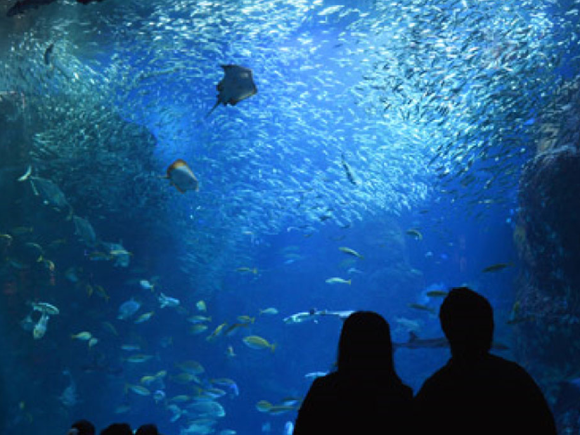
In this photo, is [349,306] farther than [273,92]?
Yes

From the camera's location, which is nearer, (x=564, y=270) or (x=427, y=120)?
(x=564, y=270)

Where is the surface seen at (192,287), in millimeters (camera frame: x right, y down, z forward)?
(-4650, 3344, 19315)

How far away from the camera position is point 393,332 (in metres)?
18.7

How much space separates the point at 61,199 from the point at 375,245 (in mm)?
15704

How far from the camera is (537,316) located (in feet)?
27.1

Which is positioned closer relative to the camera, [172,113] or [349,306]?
[172,113]

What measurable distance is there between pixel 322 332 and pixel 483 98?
1452cm

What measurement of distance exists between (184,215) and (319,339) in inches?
383

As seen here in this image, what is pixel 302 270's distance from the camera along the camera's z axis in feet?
79.7

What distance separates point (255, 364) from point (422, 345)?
15435mm

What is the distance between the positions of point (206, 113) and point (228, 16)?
359cm

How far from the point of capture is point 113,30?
9.48 meters

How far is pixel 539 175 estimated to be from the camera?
28.4 feet

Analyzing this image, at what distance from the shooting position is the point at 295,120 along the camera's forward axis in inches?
603

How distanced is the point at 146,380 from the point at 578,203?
10.7 metres

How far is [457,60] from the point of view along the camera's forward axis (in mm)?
9326

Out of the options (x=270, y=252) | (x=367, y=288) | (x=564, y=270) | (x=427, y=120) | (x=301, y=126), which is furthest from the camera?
(x=270, y=252)

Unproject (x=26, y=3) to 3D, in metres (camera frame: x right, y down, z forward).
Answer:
(-2.42, -1.97, 3.77)

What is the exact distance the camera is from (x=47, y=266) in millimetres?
12043

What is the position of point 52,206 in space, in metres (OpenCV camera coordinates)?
(-6.96, -0.32, 11.95)

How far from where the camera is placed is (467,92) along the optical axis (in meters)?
9.81

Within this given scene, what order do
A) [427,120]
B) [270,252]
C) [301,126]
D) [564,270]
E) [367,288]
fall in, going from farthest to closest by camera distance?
[270,252] → [367,288] → [301,126] → [427,120] → [564,270]
